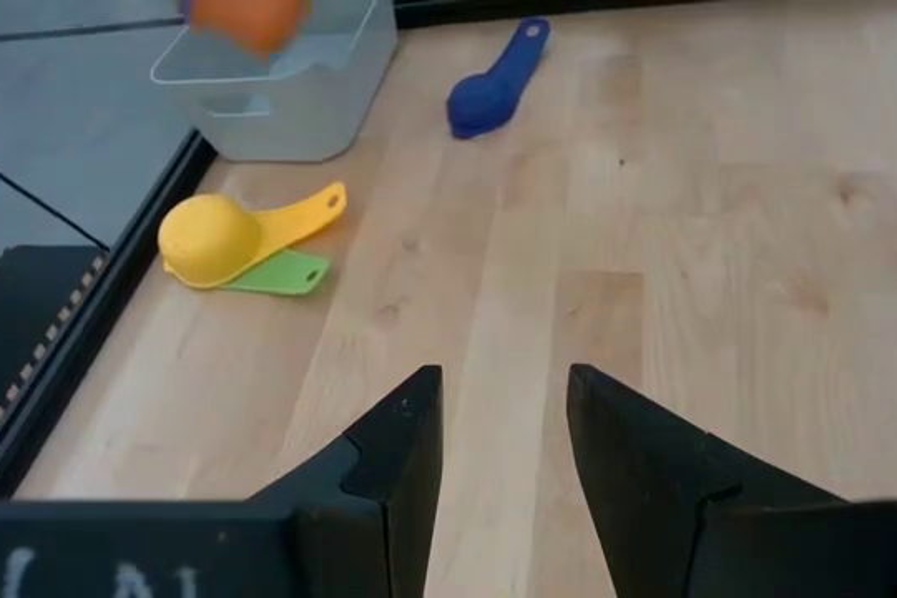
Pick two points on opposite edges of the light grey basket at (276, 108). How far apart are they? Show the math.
Real span: about 16.5 cm
Edges: (153, 80), (379, 80)
Span in the image = 379 - 153 = 226 px
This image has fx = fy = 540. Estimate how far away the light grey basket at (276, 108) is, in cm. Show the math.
Distance = focal length * real span / span in the image = 540 * 16.5 / 226 = 39.4 cm
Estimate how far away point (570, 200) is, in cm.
35.1
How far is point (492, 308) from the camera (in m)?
0.32
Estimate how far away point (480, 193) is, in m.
0.37
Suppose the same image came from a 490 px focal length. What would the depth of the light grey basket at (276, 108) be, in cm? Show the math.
Distance = focal length * real span / span in the image = 490 * 16.5 / 226 = 35.8 cm
